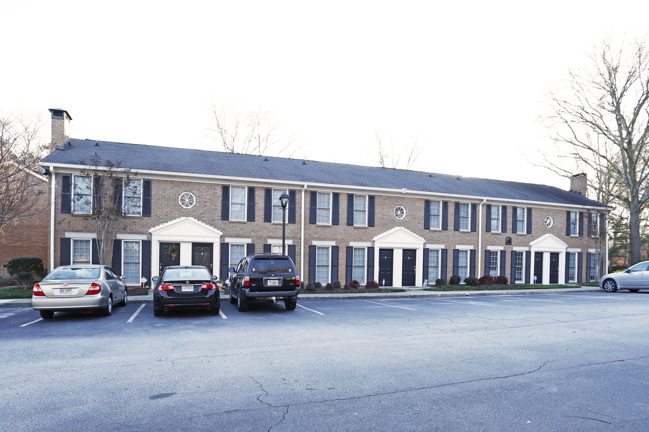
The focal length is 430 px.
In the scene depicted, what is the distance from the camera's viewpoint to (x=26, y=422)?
430 cm

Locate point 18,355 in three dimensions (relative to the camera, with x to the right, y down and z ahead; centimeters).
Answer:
(-514, 235, 717)

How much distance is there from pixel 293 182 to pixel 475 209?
11.3 m

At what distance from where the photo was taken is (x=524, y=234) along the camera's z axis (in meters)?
26.5

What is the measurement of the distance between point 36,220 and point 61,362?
21.8m

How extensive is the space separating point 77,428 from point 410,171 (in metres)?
25.8

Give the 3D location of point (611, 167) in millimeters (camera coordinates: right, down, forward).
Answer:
(23563, -3972, 35000)

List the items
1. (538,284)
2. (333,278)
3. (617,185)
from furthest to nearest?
(617,185)
(538,284)
(333,278)

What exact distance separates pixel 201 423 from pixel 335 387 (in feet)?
5.86

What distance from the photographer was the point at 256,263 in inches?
503

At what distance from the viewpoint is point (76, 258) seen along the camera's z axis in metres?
18.6

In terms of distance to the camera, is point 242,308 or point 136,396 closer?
point 136,396

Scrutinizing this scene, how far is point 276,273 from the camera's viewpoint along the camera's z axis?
12.7 metres

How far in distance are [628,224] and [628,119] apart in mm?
12550

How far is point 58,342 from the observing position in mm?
8188

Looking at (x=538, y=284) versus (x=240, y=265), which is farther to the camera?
(x=538, y=284)

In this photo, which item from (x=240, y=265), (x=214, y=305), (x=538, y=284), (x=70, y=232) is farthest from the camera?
(x=538, y=284)

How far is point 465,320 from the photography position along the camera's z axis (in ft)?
37.4

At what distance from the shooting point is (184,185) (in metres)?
19.9

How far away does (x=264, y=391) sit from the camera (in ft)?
17.2

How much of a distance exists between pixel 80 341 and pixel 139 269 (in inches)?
453

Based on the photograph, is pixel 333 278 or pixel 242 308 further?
pixel 333 278

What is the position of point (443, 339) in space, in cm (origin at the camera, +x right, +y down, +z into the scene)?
(238, 248, 853)
